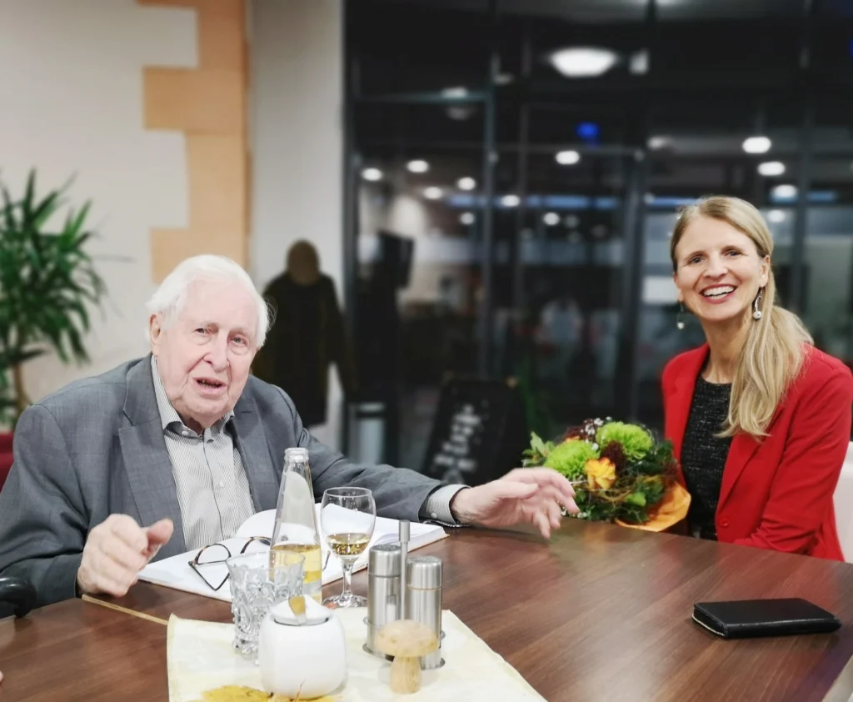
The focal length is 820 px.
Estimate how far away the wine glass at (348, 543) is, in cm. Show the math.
Edge pixels: (348, 486), (348, 607)
Real span: about 19.2 cm
Span in the image = 607 - 486 = 121 px
Depth = focal length * real span / span in the image = 820 * 19.2 / 121 = 130.1 cm
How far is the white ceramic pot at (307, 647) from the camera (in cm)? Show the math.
Edge pixels: (302, 596), (302, 698)
Real span: about 12.3 cm
Span in the image = 698 - 596 = 102 px
Depth = focal length * real span / span in the image = 820 * 12.3 / 102 = 98.9 cm
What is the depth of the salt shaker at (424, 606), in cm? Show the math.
Edge pixels: (424, 555), (425, 670)
Real span: about 15.3 cm
Span in the image = sqrt((425 - 424)^2 + (670 - 555)^2) = 115 px
Depth = focal length * real span / span in the image = 820 * 15.3 / 115 = 109.1 cm
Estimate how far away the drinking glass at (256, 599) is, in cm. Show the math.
Edge pixels: (254, 553), (254, 661)
Real span: about 14.8 cm
Span in the image = 661 - 553 = 108 px
Depth = focal length * real span / span in the image = 820 * 14.8 / 108 = 112.4 cm
